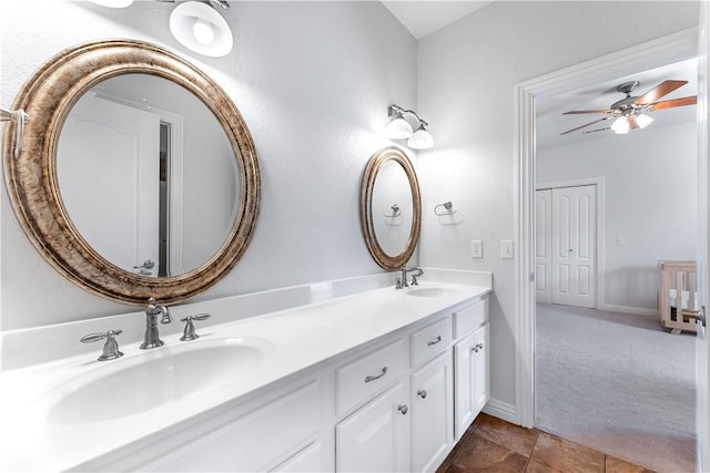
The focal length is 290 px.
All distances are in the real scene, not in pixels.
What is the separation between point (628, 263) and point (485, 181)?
3.93m

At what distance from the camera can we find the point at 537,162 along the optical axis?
5.09m

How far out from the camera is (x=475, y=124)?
2.03 meters

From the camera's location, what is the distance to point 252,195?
4.10 feet

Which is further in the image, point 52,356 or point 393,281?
point 393,281

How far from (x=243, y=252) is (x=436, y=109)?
1.79 m

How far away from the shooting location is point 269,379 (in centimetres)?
71

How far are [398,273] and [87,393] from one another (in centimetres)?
169

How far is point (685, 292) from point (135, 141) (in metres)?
5.18

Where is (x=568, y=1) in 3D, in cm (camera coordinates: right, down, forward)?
(121, -133, 167)

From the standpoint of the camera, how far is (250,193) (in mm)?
1246

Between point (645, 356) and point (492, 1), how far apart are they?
3.37 m

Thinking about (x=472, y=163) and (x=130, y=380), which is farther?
(x=472, y=163)

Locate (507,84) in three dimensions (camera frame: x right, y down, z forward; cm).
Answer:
(98, -98, 190)

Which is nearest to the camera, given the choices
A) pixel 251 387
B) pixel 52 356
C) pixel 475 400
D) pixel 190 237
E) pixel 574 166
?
pixel 251 387

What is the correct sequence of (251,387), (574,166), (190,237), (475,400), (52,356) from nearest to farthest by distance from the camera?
1. (251,387)
2. (52,356)
3. (190,237)
4. (475,400)
5. (574,166)

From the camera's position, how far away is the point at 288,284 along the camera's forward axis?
1.41 m

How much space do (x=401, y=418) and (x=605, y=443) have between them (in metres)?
1.39

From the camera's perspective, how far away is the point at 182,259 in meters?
1.07

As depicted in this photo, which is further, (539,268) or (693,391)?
(539,268)

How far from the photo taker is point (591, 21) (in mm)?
1602

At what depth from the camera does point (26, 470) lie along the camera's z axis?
0.44 metres

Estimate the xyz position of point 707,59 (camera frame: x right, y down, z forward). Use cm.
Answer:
(113, -57, 95)
